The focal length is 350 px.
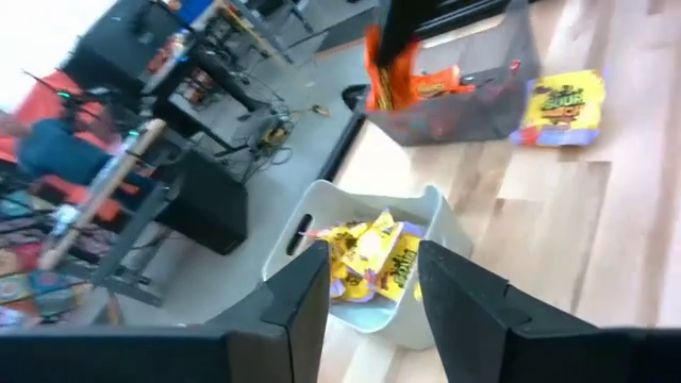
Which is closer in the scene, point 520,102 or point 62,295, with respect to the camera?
point 520,102

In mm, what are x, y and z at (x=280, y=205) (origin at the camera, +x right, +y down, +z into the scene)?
(-442, 79, 2419)

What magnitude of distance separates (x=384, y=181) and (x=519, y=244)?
8.04 inches

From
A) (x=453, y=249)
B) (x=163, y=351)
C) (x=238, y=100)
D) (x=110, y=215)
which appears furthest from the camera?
(x=238, y=100)

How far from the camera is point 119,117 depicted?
111.16 inches

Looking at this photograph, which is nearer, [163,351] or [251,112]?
[163,351]

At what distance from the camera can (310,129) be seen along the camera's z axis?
2.805 meters

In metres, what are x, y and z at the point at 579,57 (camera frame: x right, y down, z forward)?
(0.259, -0.150, 0.375)

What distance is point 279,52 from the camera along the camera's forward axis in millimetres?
4296

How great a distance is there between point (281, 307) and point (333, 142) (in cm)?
242.2

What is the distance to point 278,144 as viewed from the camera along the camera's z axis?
3061 millimetres

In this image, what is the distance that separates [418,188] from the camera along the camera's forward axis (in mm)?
422

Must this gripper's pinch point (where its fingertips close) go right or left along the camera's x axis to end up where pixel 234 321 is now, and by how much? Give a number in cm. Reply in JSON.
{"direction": "left", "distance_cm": 2.9}

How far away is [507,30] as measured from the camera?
39.9cm

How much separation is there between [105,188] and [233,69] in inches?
84.93

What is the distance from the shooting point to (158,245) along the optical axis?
3.118 metres

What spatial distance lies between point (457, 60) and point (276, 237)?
1910 millimetres

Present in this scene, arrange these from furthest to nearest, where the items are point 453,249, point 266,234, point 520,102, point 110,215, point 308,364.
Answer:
point 110,215 > point 266,234 > point 520,102 > point 453,249 > point 308,364

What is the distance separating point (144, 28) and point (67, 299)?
10.382 feet

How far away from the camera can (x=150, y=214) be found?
2.339 meters

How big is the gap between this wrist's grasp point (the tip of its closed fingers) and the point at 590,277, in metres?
0.231

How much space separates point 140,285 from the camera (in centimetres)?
295.3

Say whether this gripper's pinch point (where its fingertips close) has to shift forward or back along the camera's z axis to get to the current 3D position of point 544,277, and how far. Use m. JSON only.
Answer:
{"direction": "forward", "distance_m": 0.166}

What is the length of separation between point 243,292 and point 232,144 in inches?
74.34

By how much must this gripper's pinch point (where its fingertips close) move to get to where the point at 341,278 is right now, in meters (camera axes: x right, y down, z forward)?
(-0.013, 0.076, 0.282)

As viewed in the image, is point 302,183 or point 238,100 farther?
point 238,100

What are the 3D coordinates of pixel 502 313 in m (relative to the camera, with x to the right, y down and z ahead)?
(0.029, 0.022, 0.063)
